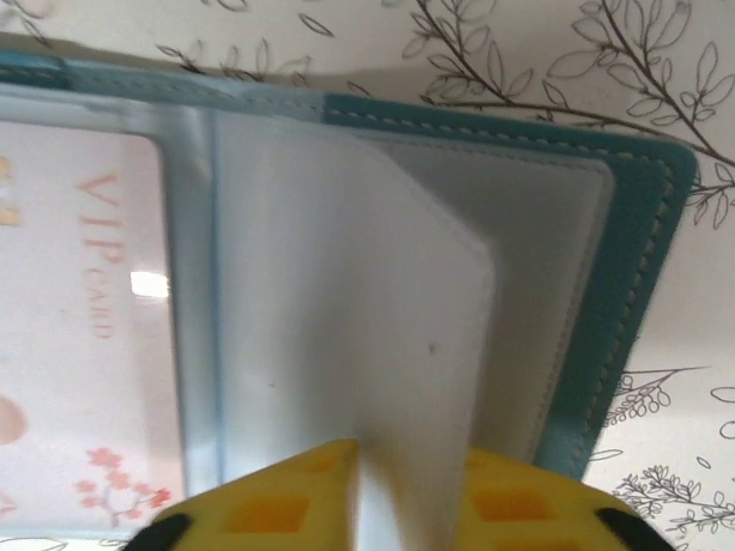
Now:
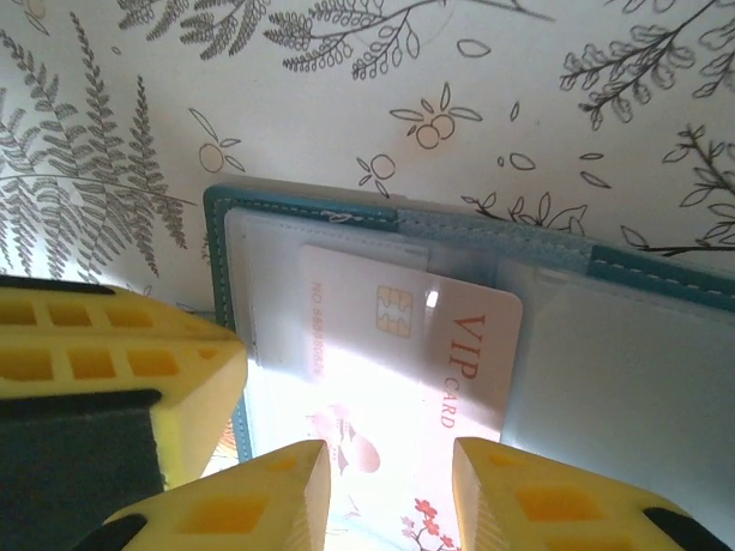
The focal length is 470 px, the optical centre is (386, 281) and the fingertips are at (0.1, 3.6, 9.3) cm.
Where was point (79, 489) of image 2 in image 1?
out of view
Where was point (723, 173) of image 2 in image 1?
[437, 20]
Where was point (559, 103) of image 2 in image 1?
out of view
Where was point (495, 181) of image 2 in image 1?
[199, 24]
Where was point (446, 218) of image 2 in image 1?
[138, 74]
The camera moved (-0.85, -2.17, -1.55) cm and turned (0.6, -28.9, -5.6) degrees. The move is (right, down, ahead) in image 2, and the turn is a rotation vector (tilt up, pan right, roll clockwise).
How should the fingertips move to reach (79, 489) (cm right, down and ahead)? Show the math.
Match in image 1: out of view, so can't triangulate
Depth ≈ 8.6 cm
Right of the camera = (x - centre x) × depth / focal length = (79 - 386) × 8.6 / 470 = -5.6 cm
Down from the camera = (y - centre y) × depth / focal length = (489 - 281) × 8.6 / 470 = 3.8 cm
From the fingertips = (right, down, depth) - fingertips = (-5.6, 3.8, 8.6) - (0.1, 3.6, 9.3) = (-5.7, 0.2, -0.7) cm
Would the fingertips close on that exact spot? no
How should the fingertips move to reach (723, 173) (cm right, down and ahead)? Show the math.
Match in image 1: (437, 20)
Lens distortion: small
Without the rotation = (437, 20) rotated by (-0.6, 28.9, 5.6) degrees = (749, -12)
Parallax in y = -12 - 173 = -185 px
Pixels from centre = -12 - 281 = -293 px
Depth = (focal length × move down - pixels from centre × move ahead) / parallax = (470 × (-2.17) - (-293) × (-1.55)) / (-185) = (-1019.9 - 454.15) / (-185) = -1474.05 / (-185) = 8.0 cm
Right of the camera = (x - centre x) × depth / focal length = (723 - 386) × 8.0 / 470 = 5.7 cm
Down from the camera = (y - centre y) × depth / focal length = (173 - 281) × 8.0 / 470 = -1.8 cm
From the fingertips = (right, down, depth) - fingertips = (5.7, -1.8, 8.0) - (0.1, 3.6, 9.3) = (5.6, -5.4, -1.3) cm
Would the fingertips close on that exact spot? no
